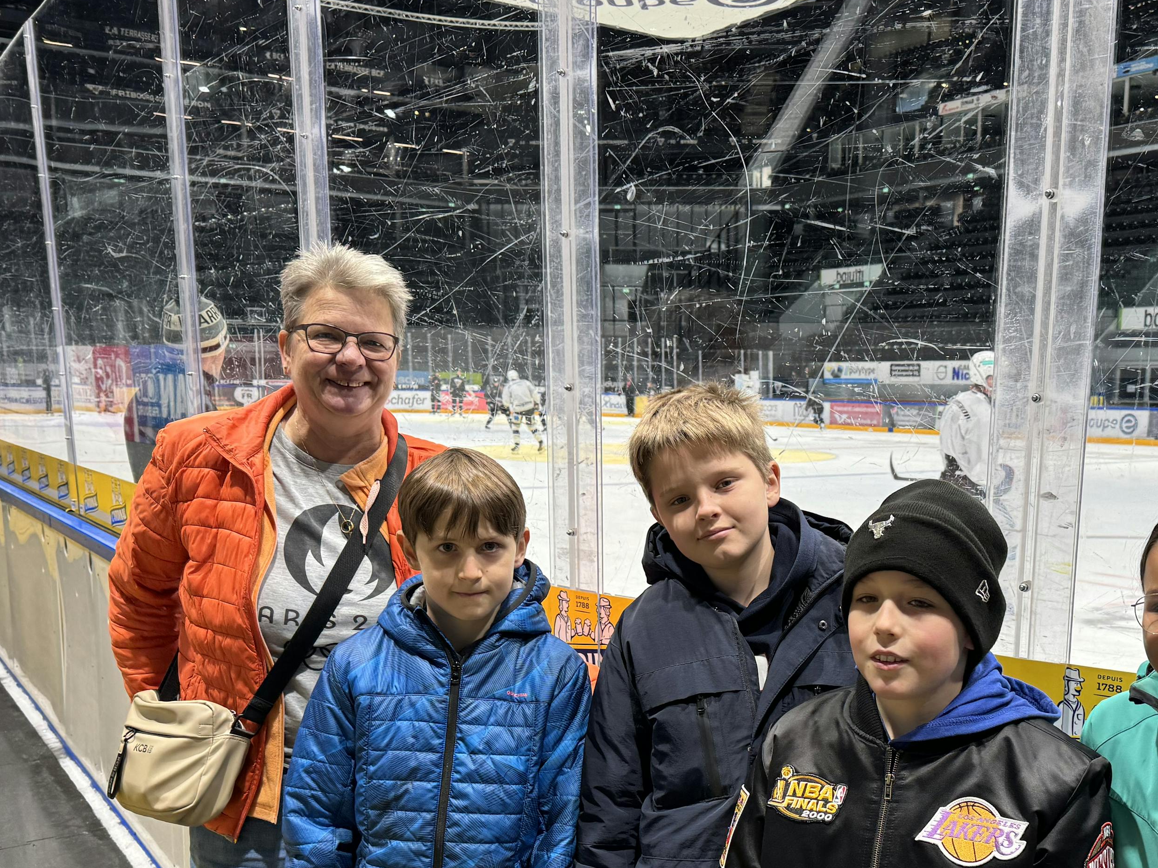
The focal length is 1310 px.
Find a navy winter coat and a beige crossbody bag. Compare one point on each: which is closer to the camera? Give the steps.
Navy winter coat: at (681, 776), depth ≈ 138.9 cm
Beige crossbody bag: at (208, 733), depth ≈ 168.0 cm
Compare the depths: 138.9 < 168.0
Answer: navy winter coat
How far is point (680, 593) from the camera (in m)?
1.427
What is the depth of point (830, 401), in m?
1.770
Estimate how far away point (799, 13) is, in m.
1.755
